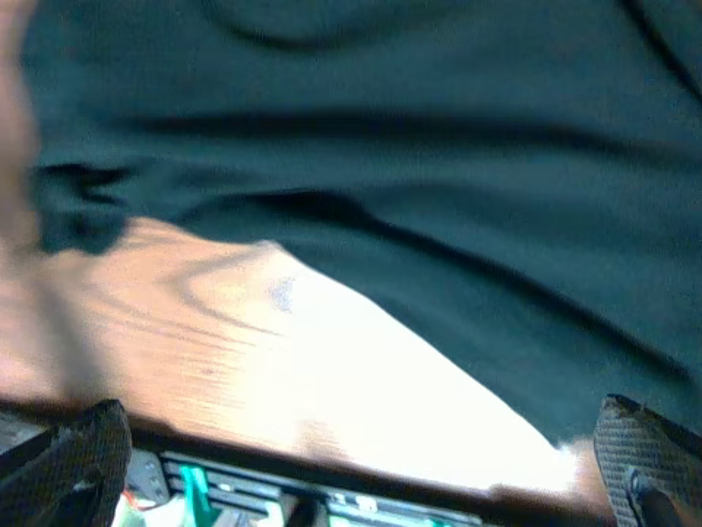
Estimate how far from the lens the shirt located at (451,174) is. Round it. 29cm
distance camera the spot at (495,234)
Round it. 29cm
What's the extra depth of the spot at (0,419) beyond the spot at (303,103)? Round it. 24cm
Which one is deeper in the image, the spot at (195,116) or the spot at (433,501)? the spot at (433,501)
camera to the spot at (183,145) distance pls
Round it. 34cm
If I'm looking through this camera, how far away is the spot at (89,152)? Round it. 37cm
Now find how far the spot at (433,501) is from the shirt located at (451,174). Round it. 27cm
